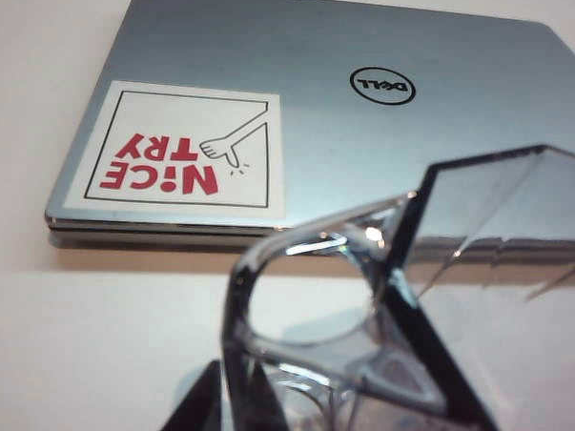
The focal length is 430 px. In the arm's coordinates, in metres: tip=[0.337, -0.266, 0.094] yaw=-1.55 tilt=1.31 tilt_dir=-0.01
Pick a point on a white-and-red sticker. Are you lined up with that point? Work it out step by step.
White-and-red sticker: pixel (181, 151)
Going straight down, the gripper lands: below the picture
Gap right in the picture ≈ -0.033 m
Gap up in the picture ≈ 0.121 m
Picture right, in the arm's axes = (cos(yaw), sin(yaw)) = (cos(-1.55), sin(-1.55)) = (0.021, -1.000)
Picture up, in the arm's axes = (-sin(yaw), cos(yaw)) = (1.000, 0.021)
Move = gap right × picture right + gap up × picture up = -0.033 × (0.021, -1.000) + 0.121 × (1.000, 0.021) = (0.120, 0.036) m
Target = tip + move = (0.337, -0.266) + (0.120, 0.036) = (0.457, -0.230) m
Distance to move = √(0.120² + 0.036²) = 0.125 m
Lined up (within 0.02 m)? 0.125 ≥ 0.02, so no
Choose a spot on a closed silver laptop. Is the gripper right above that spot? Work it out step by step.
Closed silver laptop: pixel (348, 145)
Going straight down, the gripper lands: below the picture
Gap right in the picture ≈ 0.048 m
Gap up in the picture ≈ 0.138 m
Picture right, in the arm's axes = (cos(yaw), sin(yaw)) = (cos(-1.55), sin(-1.55)) = (0.021, -1.000)
Picture up, in the arm's axes = (-sin(yaw), cos(yaw)) = (1.000, 0.021)
Move = gap right × picture right + gap up × picture up = 0.048 × (0.021, -1.000) + 0.138 × (1.000, 0.021) = (0.139, -0.045) m
Target = tip + move = (0.337, -0.266) + (0.139, -0.045) = (0.476, -0.311) m
Distance to move = √(0.139² + (-0.045)²) = 0.146 m
Lined up (within 0.02 m)? 0.146 ≥ 0.02, so no
